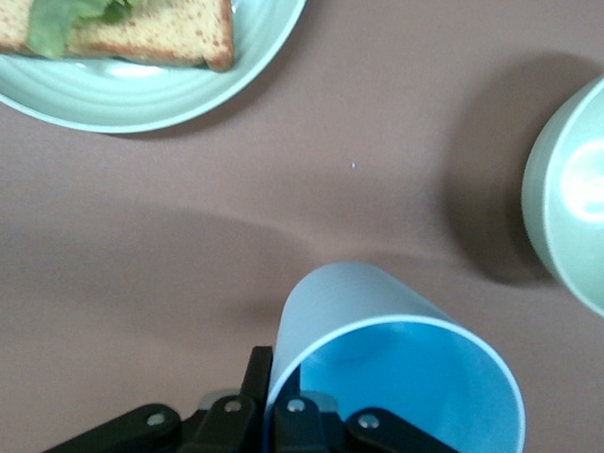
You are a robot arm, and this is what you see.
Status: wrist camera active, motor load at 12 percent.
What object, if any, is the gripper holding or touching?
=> The gripper is holding a light blue cup by its rim.
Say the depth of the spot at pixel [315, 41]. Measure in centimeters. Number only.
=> 23.2
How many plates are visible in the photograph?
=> There is one plate visible.
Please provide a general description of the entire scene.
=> A black gripper holds a light blue cup above a plain brownish-grey surface. At the upper left is a pale green plate bearing a slice of bread with a green leafy item on it, and a pale green bowl is partly visible at the right edge.
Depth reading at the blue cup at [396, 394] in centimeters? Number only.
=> 18.7
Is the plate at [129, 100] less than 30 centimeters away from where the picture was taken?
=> Yes.
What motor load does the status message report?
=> The reported motor load is 12 percent.
